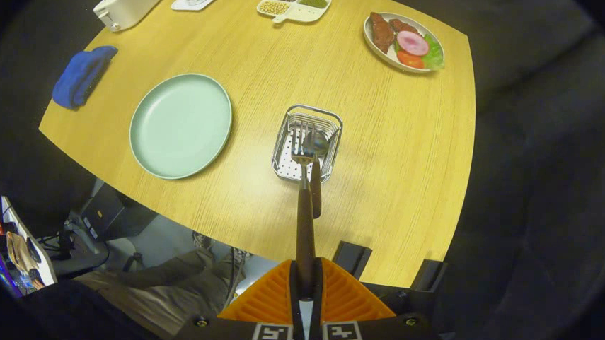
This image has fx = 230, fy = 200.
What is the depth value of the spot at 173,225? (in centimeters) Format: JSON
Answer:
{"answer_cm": 107.6}
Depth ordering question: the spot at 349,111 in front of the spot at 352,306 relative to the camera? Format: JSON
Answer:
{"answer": false}
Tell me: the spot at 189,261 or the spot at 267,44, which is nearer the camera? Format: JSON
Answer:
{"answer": "spot at 267,44"}
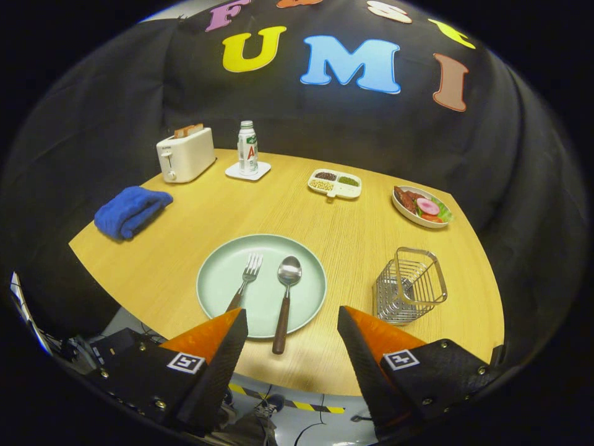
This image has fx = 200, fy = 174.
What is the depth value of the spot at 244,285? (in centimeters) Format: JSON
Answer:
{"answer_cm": 29.9}
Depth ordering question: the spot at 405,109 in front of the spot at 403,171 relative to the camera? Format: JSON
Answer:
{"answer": true}
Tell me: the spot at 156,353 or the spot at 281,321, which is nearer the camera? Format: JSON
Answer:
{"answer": "spot at 156,353"}
